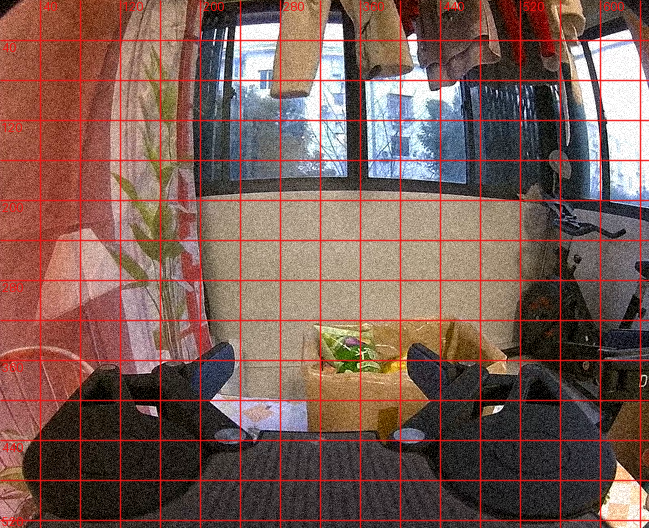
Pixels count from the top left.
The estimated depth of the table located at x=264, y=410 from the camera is 0.63 m.
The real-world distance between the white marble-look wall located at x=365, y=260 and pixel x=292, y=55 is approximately 1.08 m.
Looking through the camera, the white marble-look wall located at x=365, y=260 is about 1.59 m away.
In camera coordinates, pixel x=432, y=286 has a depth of 1.66 m.
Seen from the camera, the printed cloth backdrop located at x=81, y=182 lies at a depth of 0.36 m.
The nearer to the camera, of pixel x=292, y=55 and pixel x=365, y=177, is pixel x=292, y=55.
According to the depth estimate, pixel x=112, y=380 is 0.08 m from the camera.
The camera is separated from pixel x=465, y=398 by 0.07 m.
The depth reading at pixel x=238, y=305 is 1.58 m.
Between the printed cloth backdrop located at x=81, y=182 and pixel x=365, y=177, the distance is 1.48 m.
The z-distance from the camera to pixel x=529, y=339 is 1.53 m.
